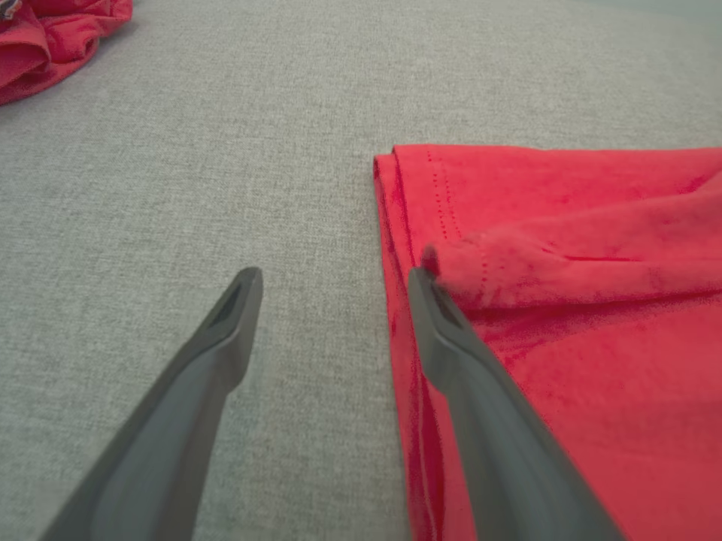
Along the viewing direction, how far away is the spot at x=167, y=238 in metres?
Answer:
About 0.135 m.
Figure out the depth difference between the spot at x=440, y=119 and the closer spot at x=630, y=369
Give it in metres.
Answer:
About 0.063 m.
So how much further back is the spot at x=662, y=136 than the spot at x=225, y=299, then in metres?
Answer:
About 0.103 m.
